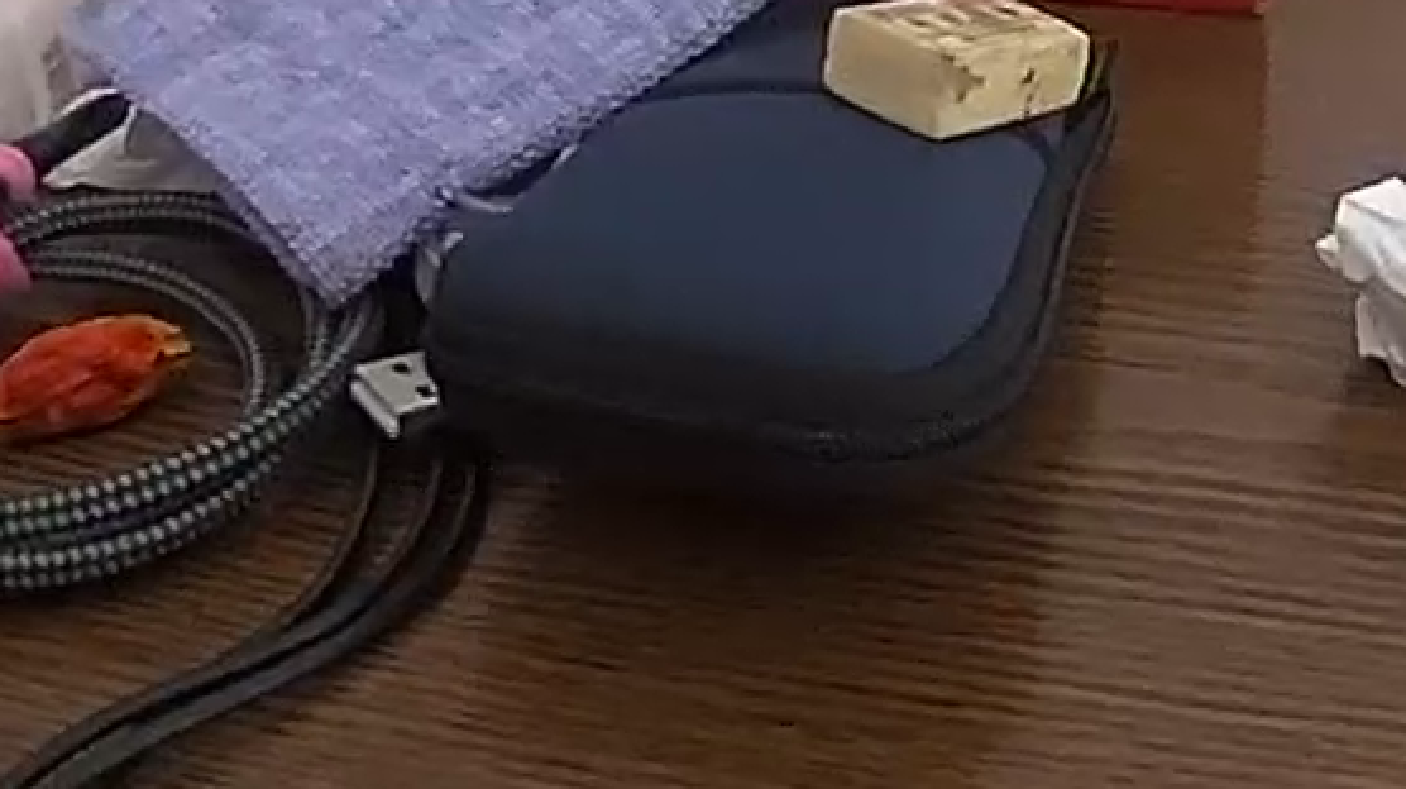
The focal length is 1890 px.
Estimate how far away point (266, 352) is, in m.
0.270
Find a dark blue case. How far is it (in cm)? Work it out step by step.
Location: (739, 289)
Edge pixels: (514, 197), (1059, 306)
Size in pixels = √((1059 − 514)² + (306 − 197)²) = 556 px
Physical size ≈ 7.0 cm
Distance from the camera = focal length × physical size ÷ size in pixels = 1890 × 7.0 ÷ 556 = 23.8 cm
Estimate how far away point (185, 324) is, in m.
0.288
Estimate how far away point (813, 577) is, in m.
0.234
